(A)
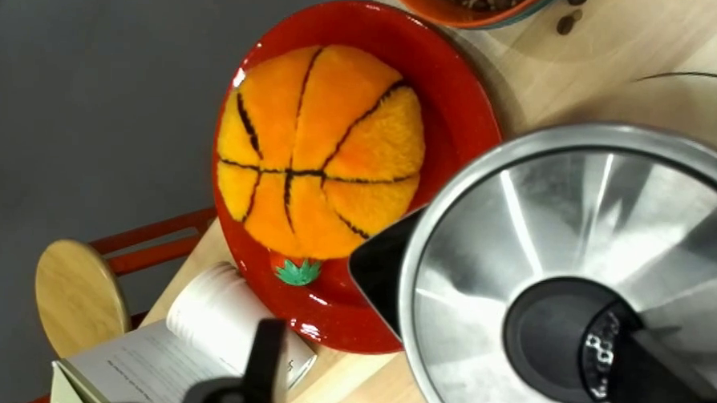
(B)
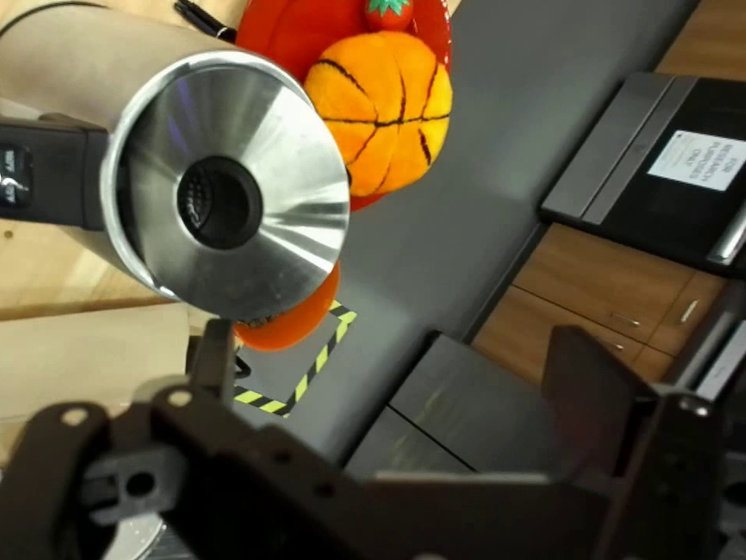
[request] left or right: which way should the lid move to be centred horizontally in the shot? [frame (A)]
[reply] left
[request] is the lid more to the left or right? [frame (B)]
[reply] left
